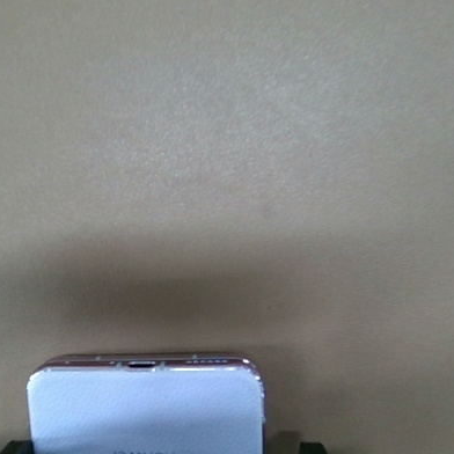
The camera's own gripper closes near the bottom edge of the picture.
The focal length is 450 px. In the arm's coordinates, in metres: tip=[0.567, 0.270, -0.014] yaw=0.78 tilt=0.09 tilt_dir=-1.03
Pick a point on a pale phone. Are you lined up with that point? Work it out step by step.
Pale phone: pixel (149, 440)
Where the gripper would land: (167, 452)
Offset right in the image: about -0.004 m
Offset up in the image: about 0.018 m
Image right, in the arm's axes = (cos(yaw), sin(yaw)) = (cos(0.78), sin(0.78)) = (0.711, 0.703)
Image up, in the arm's axes = (-sin(yaw), cos(yaw)) = (-0.703, 0.711)
Move = offset right * image right + offset up * image up = -0.004 * (0.711, 0.703) + 0.018 * (-0.703, 0.711) = (-0.015, 0.010) m
Goal = tip + move = (0.567, 0.270) + (-0.015, 0.010) = (0.552, 0.280) m
Length of the move = sqrt((-0.015)^2 + 0.010^2) = 0.018 m
Lined up (within 0.02 m)? 0.018 < 0.02, so yes
